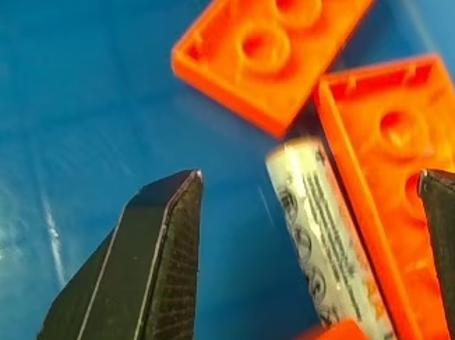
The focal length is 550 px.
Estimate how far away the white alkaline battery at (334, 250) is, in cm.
12.6
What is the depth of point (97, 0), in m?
0.151
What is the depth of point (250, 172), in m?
0.134
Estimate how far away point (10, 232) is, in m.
0.126
